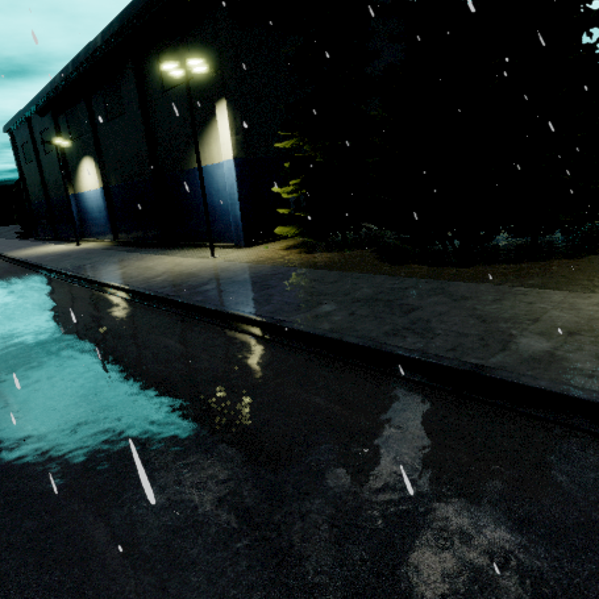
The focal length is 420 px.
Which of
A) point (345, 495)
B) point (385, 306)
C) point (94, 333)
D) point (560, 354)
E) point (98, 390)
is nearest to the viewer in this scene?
point (345, 495)

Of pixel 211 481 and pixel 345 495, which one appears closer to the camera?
pixel 345 495

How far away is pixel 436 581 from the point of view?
396 cm

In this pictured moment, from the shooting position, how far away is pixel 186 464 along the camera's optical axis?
19.0ft

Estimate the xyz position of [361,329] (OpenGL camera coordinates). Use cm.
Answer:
(133, -66, -956)

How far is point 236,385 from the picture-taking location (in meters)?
8.01

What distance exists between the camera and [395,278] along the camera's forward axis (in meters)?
13.8

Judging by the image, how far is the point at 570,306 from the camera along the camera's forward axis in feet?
32.3

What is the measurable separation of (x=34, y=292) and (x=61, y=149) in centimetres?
3172

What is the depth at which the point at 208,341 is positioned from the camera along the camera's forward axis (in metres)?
10.5

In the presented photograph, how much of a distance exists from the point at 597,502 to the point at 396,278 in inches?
371

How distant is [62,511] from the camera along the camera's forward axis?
5.02 meters

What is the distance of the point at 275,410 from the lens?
7.02 m

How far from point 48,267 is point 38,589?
2528cm

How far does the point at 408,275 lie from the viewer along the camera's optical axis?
14587 mm

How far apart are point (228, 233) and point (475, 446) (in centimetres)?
2289

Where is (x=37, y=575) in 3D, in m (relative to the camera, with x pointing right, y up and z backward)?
(-2.72, -2.86, -4.15)

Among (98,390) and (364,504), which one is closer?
(364,504)

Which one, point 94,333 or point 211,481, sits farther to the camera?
point 94,333

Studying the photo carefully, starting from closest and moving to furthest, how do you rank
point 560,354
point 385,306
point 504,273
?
point 560,354
point 385,306
point 504,273

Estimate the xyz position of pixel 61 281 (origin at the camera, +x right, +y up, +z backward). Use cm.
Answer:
(-1285, 101, -2148)

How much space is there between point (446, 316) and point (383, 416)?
411 centimetres

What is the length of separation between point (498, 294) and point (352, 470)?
24.6ft
